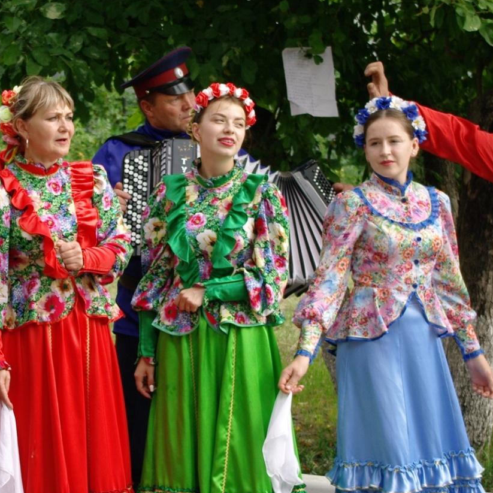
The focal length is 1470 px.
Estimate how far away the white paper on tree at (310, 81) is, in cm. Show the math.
Opposite edges: (330, 46), (330, 117)
Actual size ≈ 33.3 cm
Size in the image = 117 - 46 = 71 px
Distance = focal length * actual size / size in the image = 1470 * 33.3 / 71 = 689.5 cm
